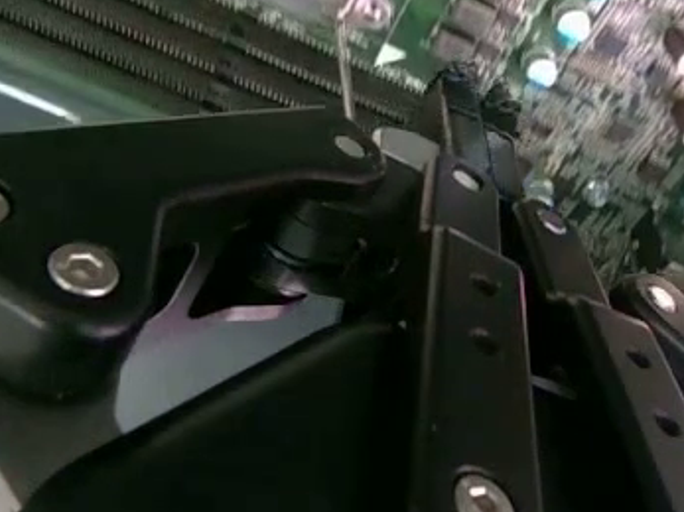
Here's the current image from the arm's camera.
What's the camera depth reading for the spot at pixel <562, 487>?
~7.9 centimetres
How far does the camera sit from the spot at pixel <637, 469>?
~7.5 centimetres
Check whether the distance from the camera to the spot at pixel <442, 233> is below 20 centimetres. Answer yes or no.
yes
